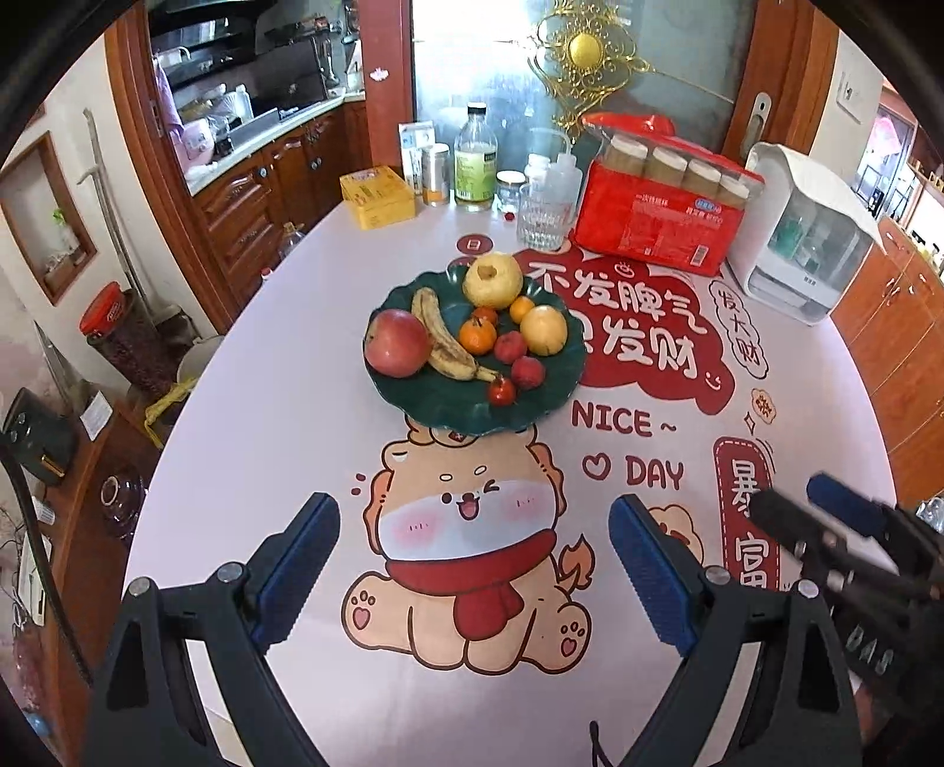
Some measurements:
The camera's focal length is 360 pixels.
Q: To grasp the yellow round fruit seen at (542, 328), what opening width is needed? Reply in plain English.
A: Just about 4.9 cm.
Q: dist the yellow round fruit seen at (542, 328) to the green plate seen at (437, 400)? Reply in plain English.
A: Straight line: 13.1 cm.
